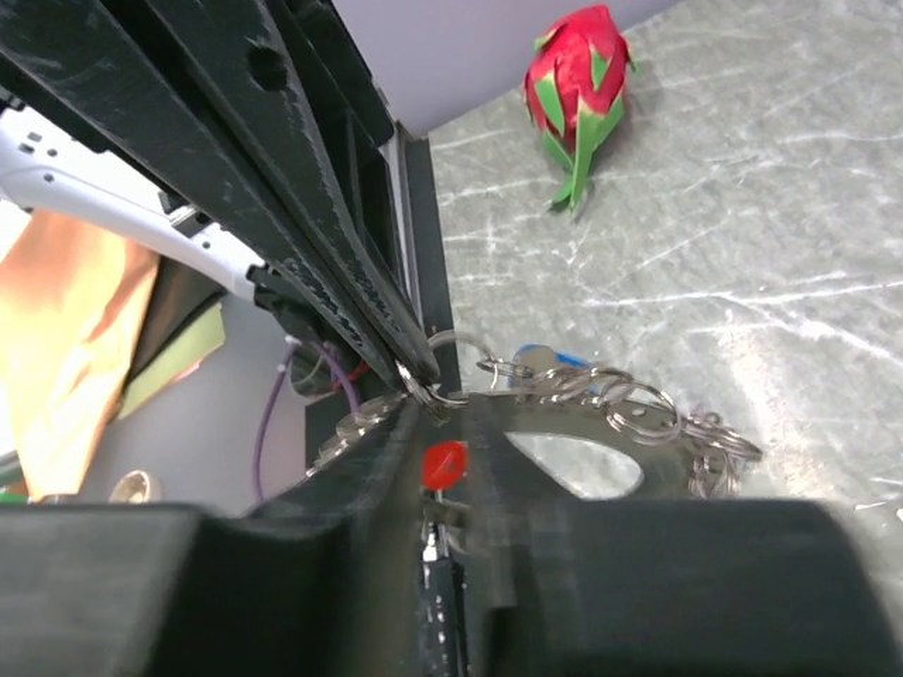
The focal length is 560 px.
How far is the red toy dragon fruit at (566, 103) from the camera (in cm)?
49.6
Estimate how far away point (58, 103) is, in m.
0.123
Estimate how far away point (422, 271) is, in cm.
56.7
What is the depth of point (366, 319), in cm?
13.8
